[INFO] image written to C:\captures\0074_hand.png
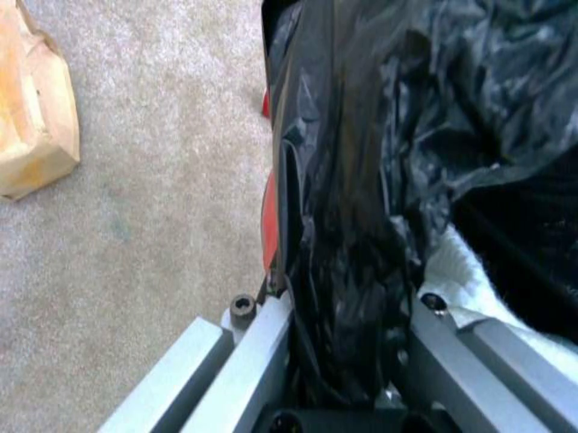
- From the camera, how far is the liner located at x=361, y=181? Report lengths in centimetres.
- 7.8 centimeters.
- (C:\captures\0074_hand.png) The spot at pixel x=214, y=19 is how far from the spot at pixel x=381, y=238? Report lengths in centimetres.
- 68.3 centimeters.
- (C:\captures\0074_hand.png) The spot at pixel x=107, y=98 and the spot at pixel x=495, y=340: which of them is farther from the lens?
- The spot at pixel x=107, y=98.
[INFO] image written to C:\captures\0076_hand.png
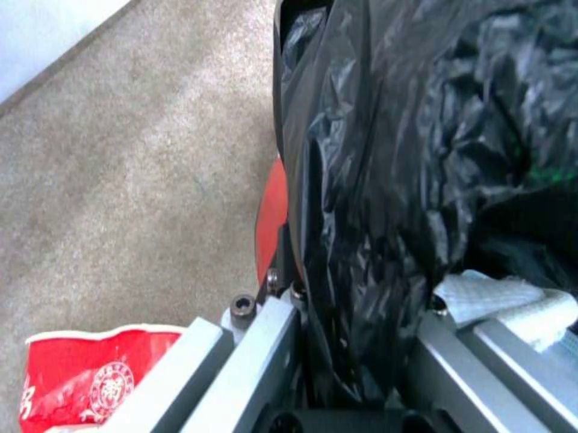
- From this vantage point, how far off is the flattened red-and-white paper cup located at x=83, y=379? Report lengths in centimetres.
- 29.2 centimeters.
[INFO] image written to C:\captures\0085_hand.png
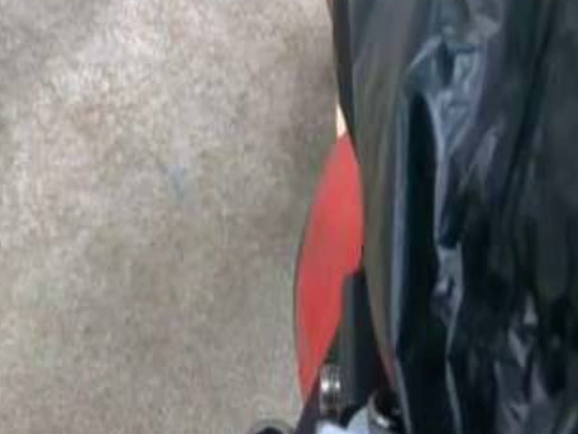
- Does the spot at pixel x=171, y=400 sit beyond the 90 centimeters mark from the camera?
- No.
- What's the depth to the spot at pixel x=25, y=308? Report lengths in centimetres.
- 39.0 centimeters.
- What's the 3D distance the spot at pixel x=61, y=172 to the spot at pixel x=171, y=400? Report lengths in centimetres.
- 13.7 centimeters.
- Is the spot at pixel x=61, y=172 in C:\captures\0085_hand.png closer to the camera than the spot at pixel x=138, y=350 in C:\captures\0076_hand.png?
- No.
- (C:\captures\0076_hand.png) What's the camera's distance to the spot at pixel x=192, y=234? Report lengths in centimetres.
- 40.4 centimeters.
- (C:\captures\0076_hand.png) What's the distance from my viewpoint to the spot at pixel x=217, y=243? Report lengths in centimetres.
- 41.2 centimeters.
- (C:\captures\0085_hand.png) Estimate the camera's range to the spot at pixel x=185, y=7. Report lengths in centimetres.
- 50.5 centimeters.
